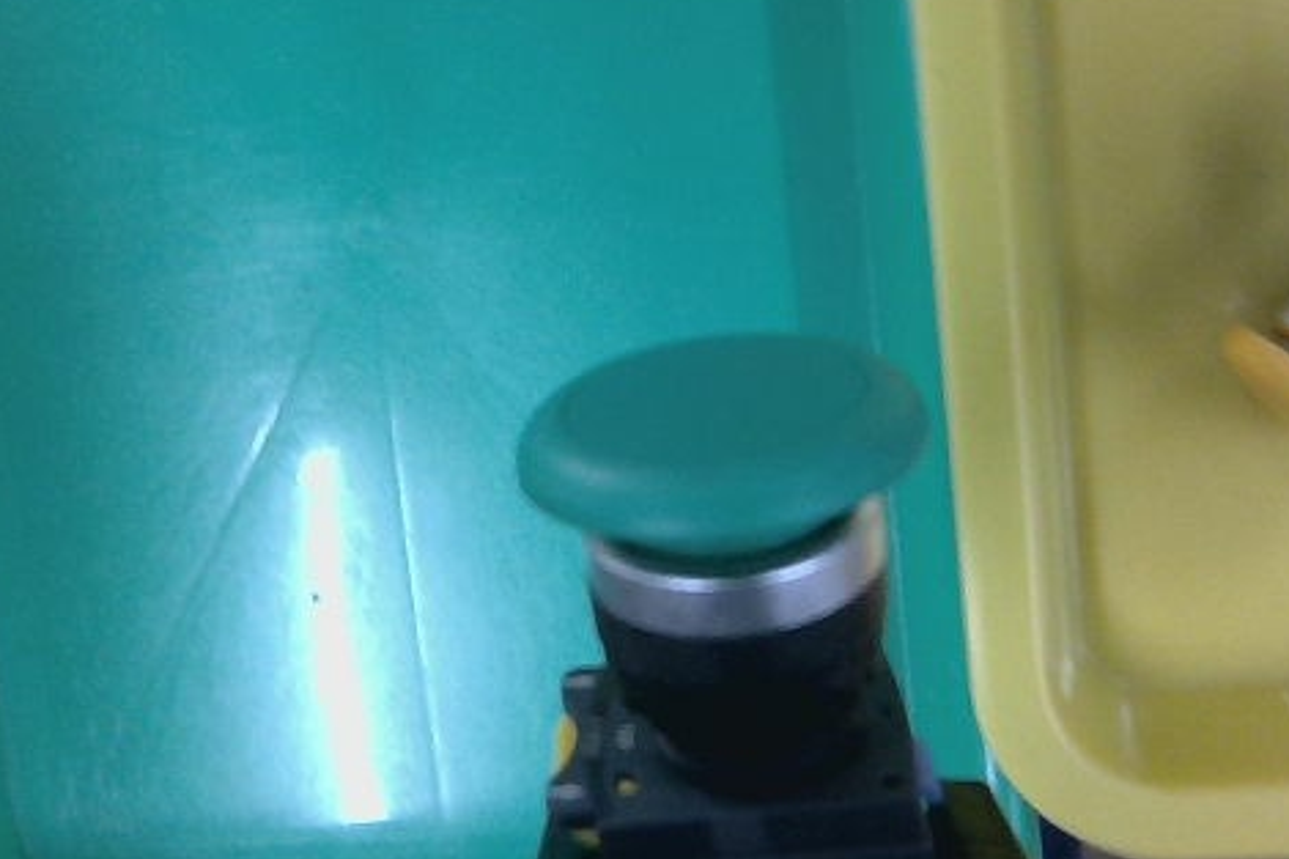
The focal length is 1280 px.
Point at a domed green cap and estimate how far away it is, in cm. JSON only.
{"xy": [708, 445], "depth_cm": 11.9}
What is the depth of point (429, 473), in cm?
27.5
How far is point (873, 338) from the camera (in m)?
0.26
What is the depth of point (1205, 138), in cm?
24.6
